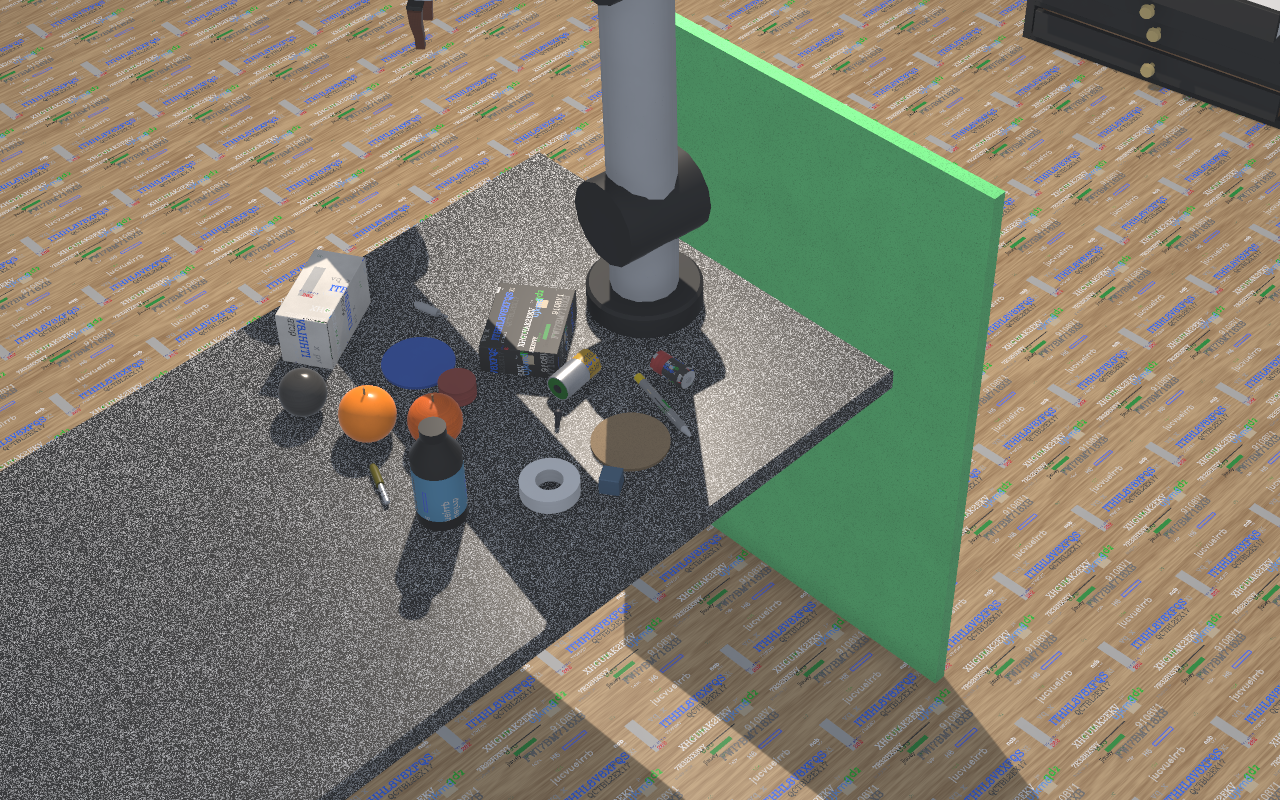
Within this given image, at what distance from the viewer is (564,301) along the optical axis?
254.7cm

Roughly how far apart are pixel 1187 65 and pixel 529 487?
2178mm

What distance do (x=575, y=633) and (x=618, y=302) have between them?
75.8 cm

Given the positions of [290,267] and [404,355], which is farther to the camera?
[290,267]

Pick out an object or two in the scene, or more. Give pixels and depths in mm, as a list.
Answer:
- cylinder (458,385): 2472 mm
- plug (379,482): 2376 mm

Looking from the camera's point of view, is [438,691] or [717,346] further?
[717,346]

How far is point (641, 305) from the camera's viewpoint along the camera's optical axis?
2.55 m

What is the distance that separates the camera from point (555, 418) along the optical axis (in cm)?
245.1

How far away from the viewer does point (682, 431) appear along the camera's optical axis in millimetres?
2432

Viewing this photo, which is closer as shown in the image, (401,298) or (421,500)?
(421,500)

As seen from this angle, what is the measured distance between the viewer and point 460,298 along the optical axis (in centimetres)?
261.6

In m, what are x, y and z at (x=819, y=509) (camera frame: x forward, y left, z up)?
(3.057, -0.258, -0.158)

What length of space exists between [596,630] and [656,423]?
0.78 m

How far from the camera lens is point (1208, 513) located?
3300mm

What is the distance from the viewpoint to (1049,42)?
422.1 cm

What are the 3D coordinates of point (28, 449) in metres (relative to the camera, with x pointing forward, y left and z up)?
(3.450, 0.993, -0.080)

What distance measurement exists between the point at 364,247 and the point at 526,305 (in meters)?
1.32

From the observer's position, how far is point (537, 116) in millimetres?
4087
